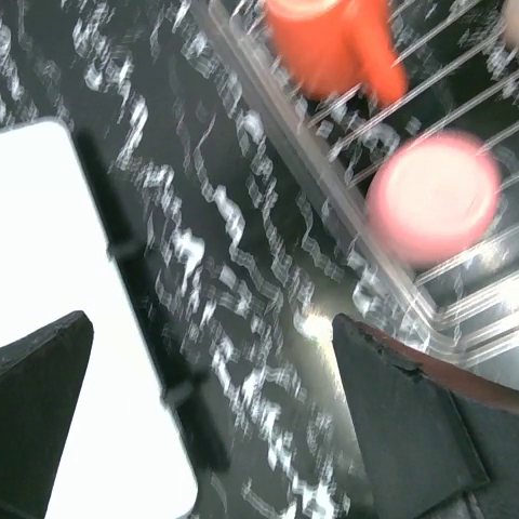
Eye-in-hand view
Prompt: In gripper-forward terms, how far away is the orange-red mug at pixel (335, 43) from the tips in mm?
Response: Approximately 184 millimeters

Prompt: Checking alignment with the orange-red mug at pixel (335, 43): does the arm go left or right?
Response: Right

